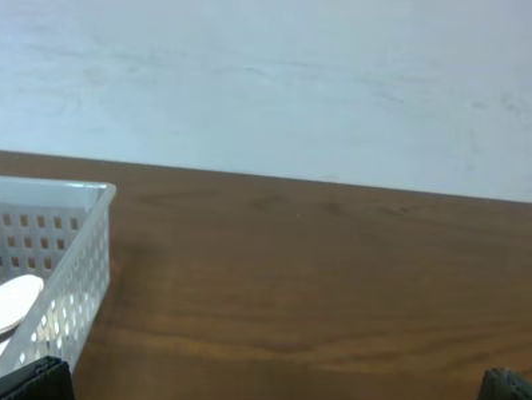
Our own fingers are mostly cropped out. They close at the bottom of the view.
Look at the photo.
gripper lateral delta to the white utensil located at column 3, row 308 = Left 168 mm
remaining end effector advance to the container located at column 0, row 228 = 211 mm
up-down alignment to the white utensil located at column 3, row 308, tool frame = Down 79 mm
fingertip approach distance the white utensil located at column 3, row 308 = 153 mm
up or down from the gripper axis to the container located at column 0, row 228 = Down
